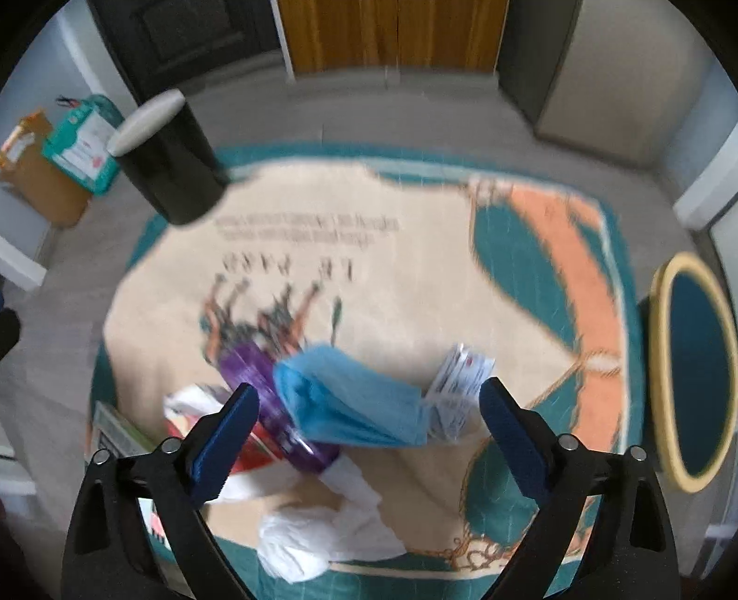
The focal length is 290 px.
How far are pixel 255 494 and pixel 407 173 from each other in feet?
0.893

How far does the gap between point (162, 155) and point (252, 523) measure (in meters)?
0.279

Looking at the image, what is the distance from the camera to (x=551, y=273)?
19.7 centimetres

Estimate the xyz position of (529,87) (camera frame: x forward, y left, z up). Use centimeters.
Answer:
(52.7, -43.4, 58.1)

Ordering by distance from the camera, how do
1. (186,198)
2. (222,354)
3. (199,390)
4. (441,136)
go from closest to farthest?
(199,390) → (222,354) → (186,198) → (441,136)

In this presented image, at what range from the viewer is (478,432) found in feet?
0.526

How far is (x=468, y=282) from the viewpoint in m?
0.201

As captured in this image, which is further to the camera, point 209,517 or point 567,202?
point 567,202

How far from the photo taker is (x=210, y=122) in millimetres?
708

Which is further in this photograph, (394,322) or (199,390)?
(394,322)

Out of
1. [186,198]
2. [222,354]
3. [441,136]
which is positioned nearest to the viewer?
[222,354]

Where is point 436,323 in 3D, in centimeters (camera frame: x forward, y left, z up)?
(19.1, -4.6, -1.6)

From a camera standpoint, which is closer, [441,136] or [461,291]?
[461,291]

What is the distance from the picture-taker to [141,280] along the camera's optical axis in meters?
0.215

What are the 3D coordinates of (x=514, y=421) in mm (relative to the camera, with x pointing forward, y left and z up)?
(79, -47, -39)

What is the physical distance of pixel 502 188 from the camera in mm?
228

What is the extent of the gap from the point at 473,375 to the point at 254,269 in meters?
0.180

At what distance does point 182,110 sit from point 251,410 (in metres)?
0.229

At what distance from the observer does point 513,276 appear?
20.0 cm

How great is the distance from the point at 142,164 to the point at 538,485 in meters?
0.292

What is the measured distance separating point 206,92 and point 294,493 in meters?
1.382

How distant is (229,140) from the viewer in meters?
0.646

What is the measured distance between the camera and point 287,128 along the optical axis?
638mm
